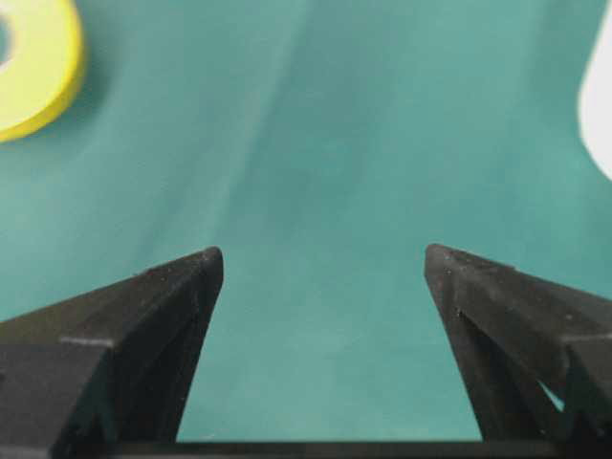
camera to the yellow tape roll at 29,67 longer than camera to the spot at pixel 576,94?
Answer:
nope
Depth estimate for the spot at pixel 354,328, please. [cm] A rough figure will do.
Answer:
Looks like 27 cm.
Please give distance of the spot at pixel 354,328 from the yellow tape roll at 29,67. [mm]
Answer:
Approximately 167 mm.
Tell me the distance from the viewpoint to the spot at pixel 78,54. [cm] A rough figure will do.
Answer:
The camera is 24 cm from the spot at pixel 78,54.
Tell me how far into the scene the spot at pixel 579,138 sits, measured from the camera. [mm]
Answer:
Roughly 293 mm.
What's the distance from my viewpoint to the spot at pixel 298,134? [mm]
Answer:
It's about 269 mm away.
